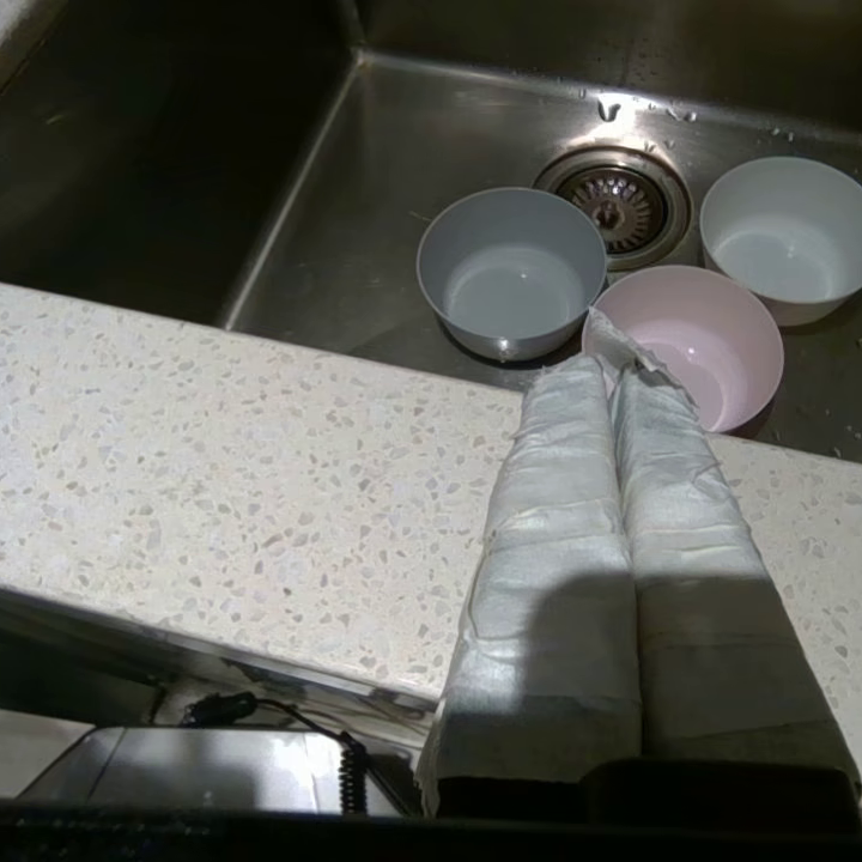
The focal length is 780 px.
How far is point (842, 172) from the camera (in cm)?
52.6
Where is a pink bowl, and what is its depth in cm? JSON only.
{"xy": [690, 339], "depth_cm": 49.0}
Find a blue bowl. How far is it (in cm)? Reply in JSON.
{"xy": [510, 269], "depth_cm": 53.0}
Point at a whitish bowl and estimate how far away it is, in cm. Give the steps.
Pixel: (795, 234)
Endpoints: (727, 171), (859, 289)
Apparent span = √((859 - 727)² + (289 - 171)²) = 177 px
True span ≈ 12.0 cm
Distance from the camera = focal length × true span / apparent span = 780 × 12.0 / 177 = 52.9 cm
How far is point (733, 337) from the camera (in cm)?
48.5
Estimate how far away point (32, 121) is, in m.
0.355
